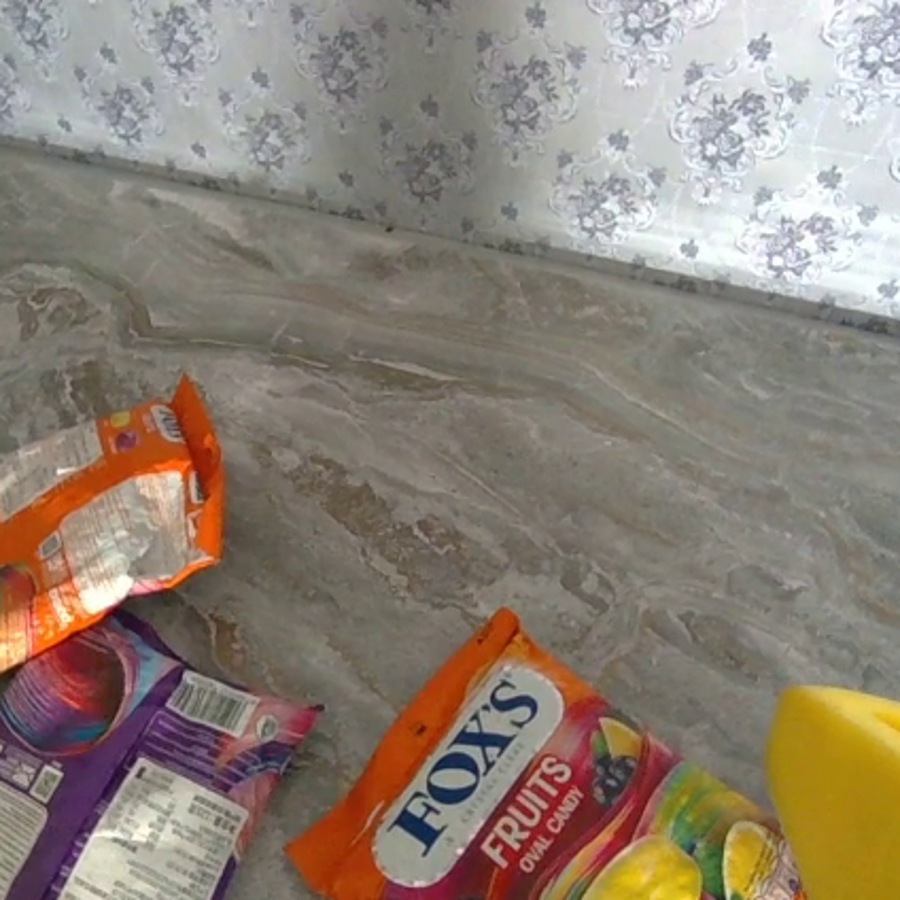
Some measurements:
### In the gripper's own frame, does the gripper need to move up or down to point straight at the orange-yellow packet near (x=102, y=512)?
Down

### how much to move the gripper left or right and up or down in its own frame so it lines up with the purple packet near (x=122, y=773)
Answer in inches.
Left 3.5 inches; down 7.3 inches

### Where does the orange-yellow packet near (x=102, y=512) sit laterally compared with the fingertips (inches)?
Left 4.4 inches

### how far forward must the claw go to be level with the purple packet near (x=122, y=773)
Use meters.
0.159 meters

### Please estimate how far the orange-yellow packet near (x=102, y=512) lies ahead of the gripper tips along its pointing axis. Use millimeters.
250 millimeters

